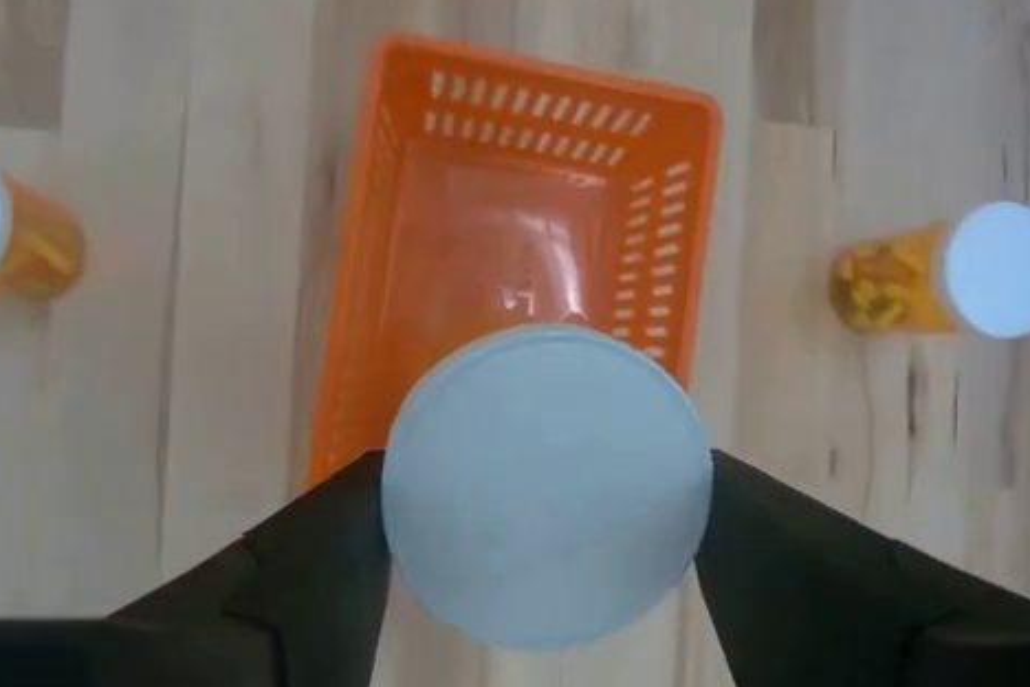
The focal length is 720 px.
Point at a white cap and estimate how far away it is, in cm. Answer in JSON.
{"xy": [546, 463], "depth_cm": 9.3}
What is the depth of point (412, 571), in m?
0.094
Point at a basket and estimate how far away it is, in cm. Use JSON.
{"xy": [531, 186], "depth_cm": 27.6}
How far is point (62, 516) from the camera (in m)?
0.257
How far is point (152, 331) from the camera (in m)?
0.261
